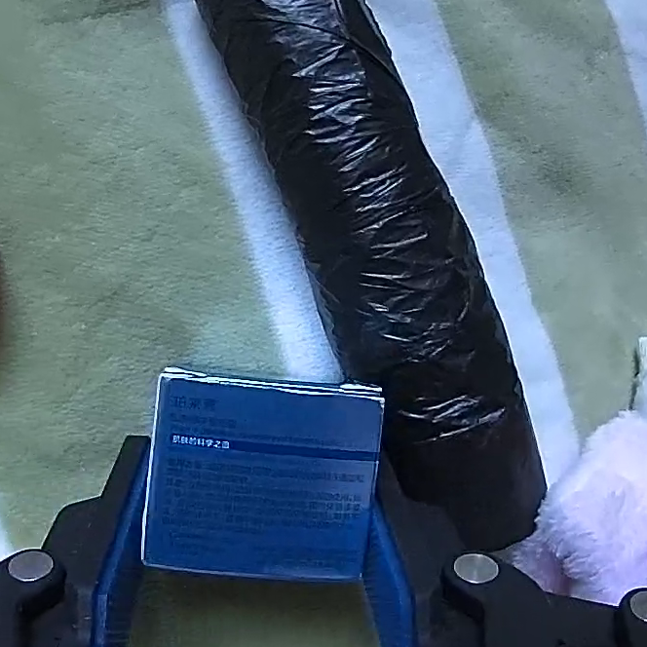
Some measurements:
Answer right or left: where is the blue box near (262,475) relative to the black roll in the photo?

Left

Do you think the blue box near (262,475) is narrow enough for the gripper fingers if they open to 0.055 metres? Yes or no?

Yes

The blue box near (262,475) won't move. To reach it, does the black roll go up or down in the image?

Down

